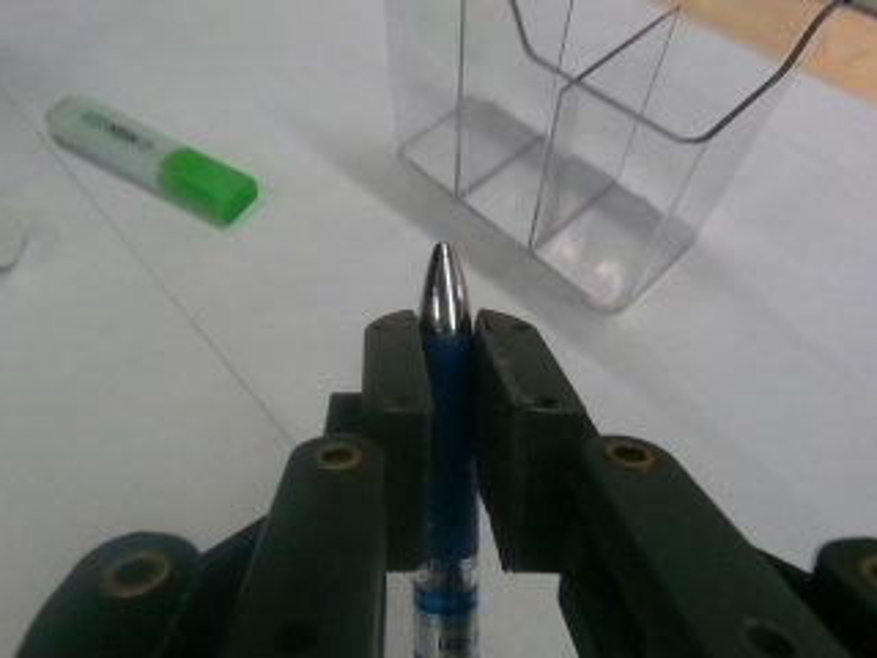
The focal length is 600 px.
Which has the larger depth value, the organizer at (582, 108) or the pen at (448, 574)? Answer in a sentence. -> Measured from the camera, the farther of the organizer at (582, 108) and the pen at (448, 574) is the organizer.
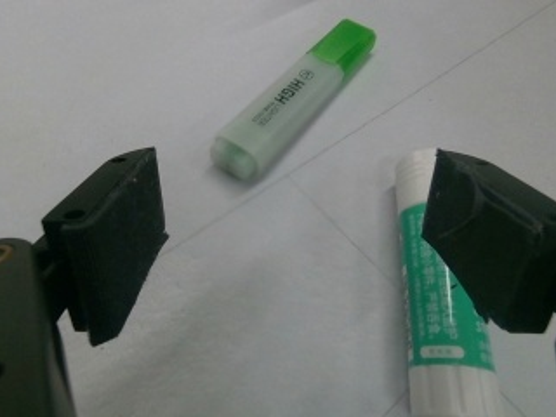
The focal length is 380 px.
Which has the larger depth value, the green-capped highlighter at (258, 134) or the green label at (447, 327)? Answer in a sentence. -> Measured from the camera, the farther of the green-capped highlighter at (258, 134) and the green label at (447, 327) is the green-capped highlighter.
